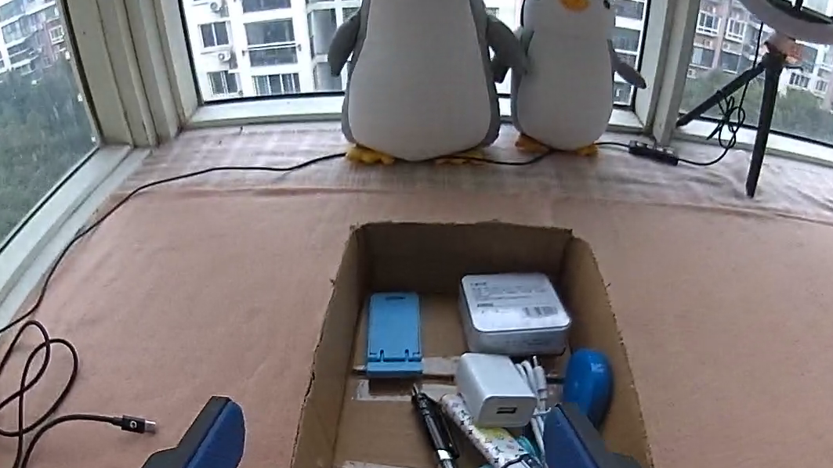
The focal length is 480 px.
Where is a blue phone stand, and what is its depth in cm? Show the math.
Location: (392, 328)
Opposite edges: (366, 334), (421, 334)
Size in pixels = 421 - 366 = 55 px
Real size: about 3.9 cm
Depth = focal length * real size / size in pixels = 480 * 3.9 / 55 = 34.0 cm
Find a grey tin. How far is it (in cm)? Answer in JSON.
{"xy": [514, 315], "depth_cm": 31.1}
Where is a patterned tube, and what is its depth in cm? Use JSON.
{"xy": [490, 436], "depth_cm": 25.7}
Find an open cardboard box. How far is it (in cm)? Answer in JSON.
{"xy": [314, 428], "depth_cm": 24.7}
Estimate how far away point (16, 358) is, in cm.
33.1
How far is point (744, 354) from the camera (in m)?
0.32
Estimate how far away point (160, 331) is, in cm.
36.0
